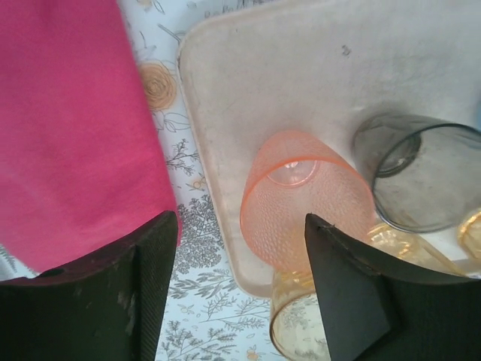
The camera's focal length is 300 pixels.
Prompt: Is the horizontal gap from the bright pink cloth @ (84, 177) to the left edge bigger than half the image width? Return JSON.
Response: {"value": "no"}

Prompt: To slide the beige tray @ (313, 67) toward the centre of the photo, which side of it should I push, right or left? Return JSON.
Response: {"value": "right"}

